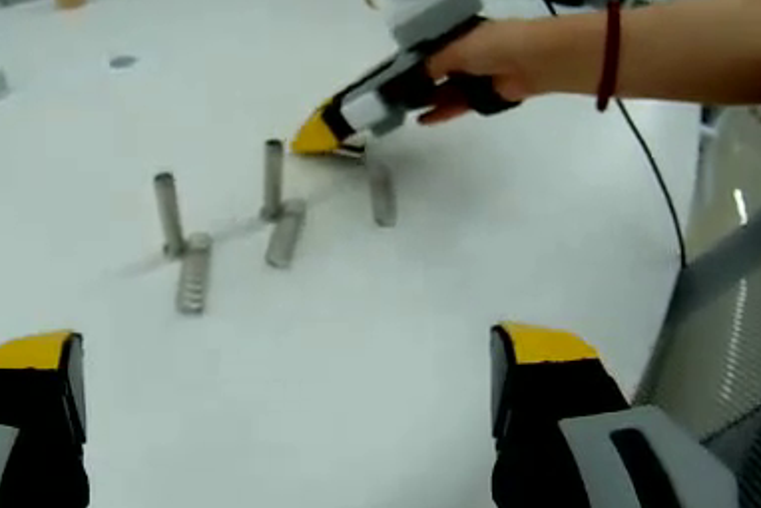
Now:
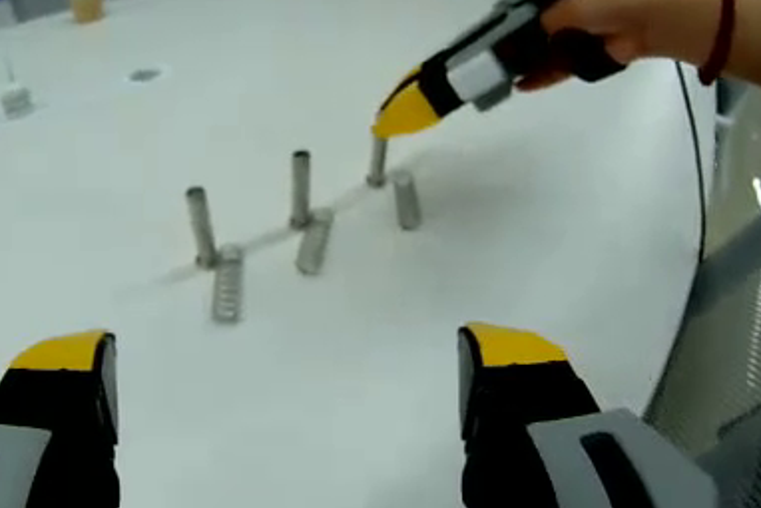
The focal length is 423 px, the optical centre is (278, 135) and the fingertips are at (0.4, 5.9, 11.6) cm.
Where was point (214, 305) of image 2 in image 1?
[180, 296]
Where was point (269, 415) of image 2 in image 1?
[236, 413]
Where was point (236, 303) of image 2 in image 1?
[204, 295]
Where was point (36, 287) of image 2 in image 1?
[5, 275]
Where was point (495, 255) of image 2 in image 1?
[471, 256]
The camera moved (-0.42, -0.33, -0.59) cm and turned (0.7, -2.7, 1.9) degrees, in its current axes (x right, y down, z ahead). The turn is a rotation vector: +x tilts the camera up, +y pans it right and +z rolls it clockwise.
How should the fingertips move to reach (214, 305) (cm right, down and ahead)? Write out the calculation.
Match in image 1: (180, 296)
Lens distortion: small
Corrected for the turn = (180, 296) rotated by (-0.7, 2.7, -1.9) degrees = (206, 303)
Shift in x = 206 - 214 = -8 px, too small to triangulate
Estimated depth ~ 23.2 cm
Right of the camera ~ -3.8 cm
Down from the camera ~ 10.0 cm
Offset = (right, down, depth) - fingertips = (-3.8, 10.0, 23.2) - (0.4, 5.9, 11.6) = (-4.2, 4.1, 11.6) cm
Between the fingers? no
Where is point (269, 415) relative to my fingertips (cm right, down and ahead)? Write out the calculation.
Match in image 1: (236, 413)
Lens distortion: too large to triangulate
Estimated depth ~ 17.3 cm
Right of the camera ~ -0.4 cm
Down from the camera ~ 13.6 cm
Offset = (right, down, depth) - fingertips = (-0.4, 13.6, 17.3) - (0.4, 5.9, 11.6) = (-0.8, 7.7, 5.7) cm
Between the fingers? no
